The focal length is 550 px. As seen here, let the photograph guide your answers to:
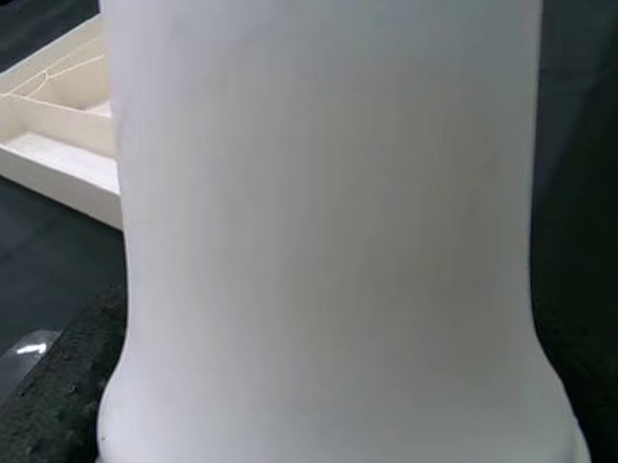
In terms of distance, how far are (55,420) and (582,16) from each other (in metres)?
0.387

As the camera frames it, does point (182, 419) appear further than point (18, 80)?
No

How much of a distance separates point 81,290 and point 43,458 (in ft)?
0.756

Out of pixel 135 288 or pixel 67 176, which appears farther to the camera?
pixel 67 176

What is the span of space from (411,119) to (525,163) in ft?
0.061

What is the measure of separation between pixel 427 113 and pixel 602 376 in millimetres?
40

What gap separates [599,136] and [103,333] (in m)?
0.273

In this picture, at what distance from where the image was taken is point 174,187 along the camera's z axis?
0.060 meters

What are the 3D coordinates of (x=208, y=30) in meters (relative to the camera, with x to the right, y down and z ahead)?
(-0.011, -0.021, 0.057)

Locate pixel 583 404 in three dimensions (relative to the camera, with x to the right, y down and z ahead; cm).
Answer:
(3.3, 2.1, 6.8)

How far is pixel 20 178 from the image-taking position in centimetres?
34.8

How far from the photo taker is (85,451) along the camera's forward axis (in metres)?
0.058

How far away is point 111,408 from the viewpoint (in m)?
0.060

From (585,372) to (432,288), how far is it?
0.026 metres

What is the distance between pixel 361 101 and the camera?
57 mm

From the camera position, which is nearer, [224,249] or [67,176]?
[224,249]

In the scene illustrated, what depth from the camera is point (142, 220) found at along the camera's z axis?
6.3 cm

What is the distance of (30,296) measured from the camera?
272 millimetres

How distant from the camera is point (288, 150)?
0.186 ft

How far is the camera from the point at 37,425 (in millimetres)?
57

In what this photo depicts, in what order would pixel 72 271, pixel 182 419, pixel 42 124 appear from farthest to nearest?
1. pixel 42 124
2. pixel 72 271
3. pixel 182 419

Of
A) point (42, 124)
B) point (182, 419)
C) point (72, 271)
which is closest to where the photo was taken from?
point (182, 419)

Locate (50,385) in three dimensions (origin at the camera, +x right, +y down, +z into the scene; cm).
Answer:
(-3.0, 1.8, 6.2)
